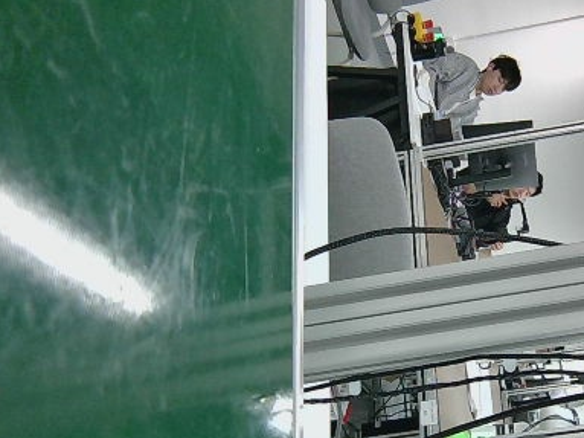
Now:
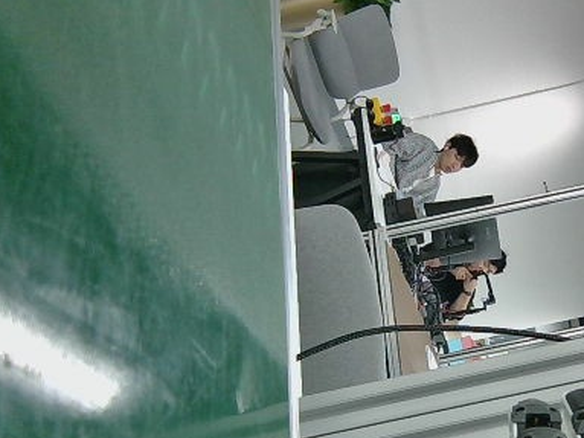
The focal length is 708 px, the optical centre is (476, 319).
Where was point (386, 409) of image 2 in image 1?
[399, 300]
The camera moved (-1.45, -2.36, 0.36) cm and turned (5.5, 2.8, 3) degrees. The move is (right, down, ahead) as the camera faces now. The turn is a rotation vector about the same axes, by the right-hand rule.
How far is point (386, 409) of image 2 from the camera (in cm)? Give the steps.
In image 1: (399, 300)
Lens distortion: small
Without the rotation = (399, 300) rotated by (-5.5, -2.8, -3) degrees = (364, 373)
Parallax in y = 373 − 409 = -36 px
Pixels from centre = 373 − 319 = 54 px
Depth = (focal length × move down − pixels from centre × move ahead) / parallax = (708 × (-2.36) − 54 × 0.36) / (-36) = (-1670.88 − 19.44) / (-36) = -1690.32 / (-36) = 47.0 cm
